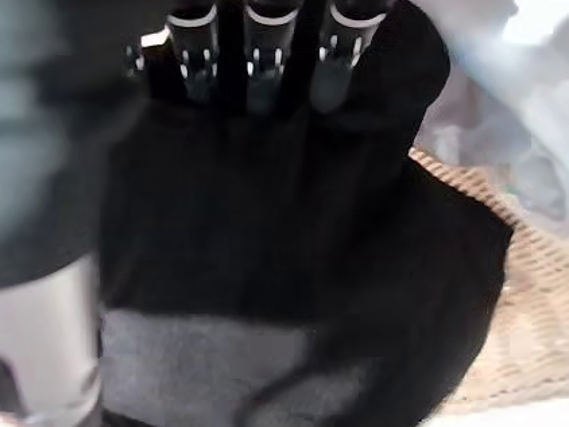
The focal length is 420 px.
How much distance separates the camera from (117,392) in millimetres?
163

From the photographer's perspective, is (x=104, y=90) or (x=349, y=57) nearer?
(x=104, y=90)

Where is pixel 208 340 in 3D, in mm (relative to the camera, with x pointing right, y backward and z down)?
(-28, -154, 47)

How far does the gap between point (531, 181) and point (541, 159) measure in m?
0.010

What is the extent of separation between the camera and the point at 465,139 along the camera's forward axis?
0.205 m

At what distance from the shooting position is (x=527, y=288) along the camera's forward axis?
0.250 metres

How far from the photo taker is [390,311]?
164 mm

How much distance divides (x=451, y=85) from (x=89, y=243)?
0.170 meters

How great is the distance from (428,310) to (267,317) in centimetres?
6.2

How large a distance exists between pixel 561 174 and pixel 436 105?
0.176ft

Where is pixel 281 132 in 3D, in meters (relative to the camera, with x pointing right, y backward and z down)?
(-0.002, -0.159, -0.030)

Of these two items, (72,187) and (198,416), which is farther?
(198,416)

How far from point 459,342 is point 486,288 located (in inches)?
1.01

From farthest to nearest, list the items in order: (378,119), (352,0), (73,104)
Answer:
1. (378,119)
2. (352,0)
3. (73,104)

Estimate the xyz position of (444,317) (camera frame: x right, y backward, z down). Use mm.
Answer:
(61, -178, 41)

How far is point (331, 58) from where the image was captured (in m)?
0.144

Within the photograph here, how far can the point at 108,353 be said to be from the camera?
15.8 centimetres

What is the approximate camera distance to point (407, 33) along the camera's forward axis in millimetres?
174

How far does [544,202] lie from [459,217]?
0.035 m

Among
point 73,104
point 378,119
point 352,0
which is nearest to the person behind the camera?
point 73,104

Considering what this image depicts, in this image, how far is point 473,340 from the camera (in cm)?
19.2

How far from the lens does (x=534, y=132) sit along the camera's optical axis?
18.1cm

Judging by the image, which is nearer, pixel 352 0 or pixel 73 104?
pixel 73 104
